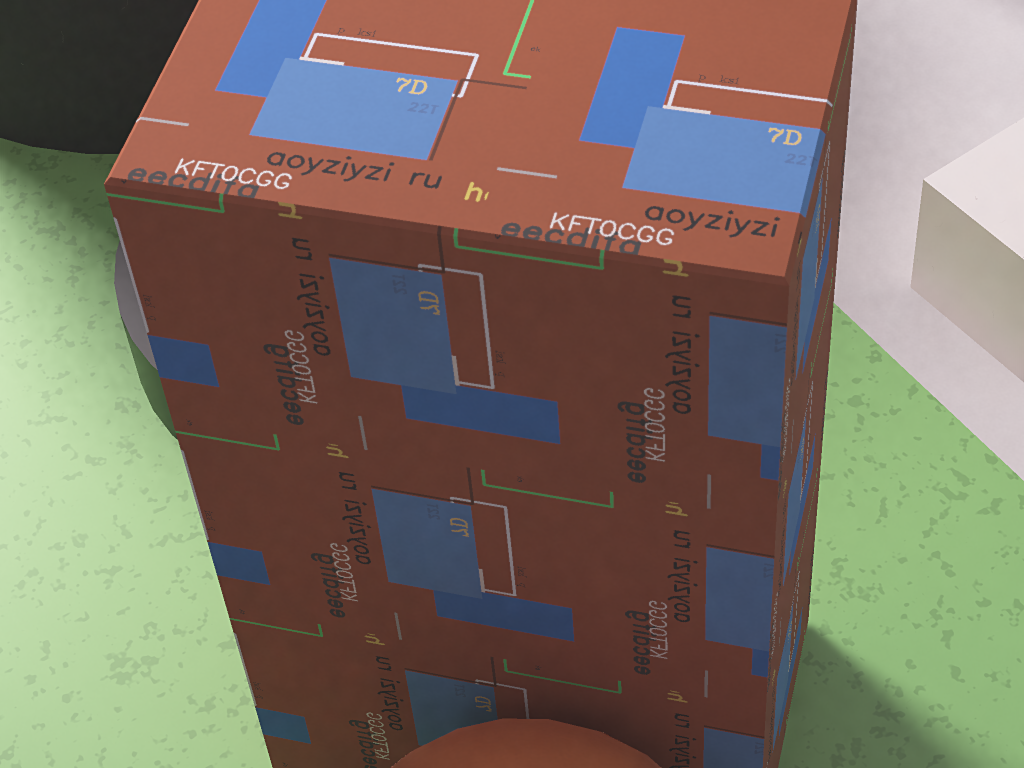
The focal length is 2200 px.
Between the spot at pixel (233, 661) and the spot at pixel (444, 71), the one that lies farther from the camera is the spot at pixel (233, 661).
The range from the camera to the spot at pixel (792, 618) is 15.4 in.
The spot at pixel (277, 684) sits 15.7 in from the camera.
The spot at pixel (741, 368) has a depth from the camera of 11.7 in.
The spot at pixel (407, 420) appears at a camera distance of 12.8 in.
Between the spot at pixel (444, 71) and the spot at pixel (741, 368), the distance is 2.4 in.
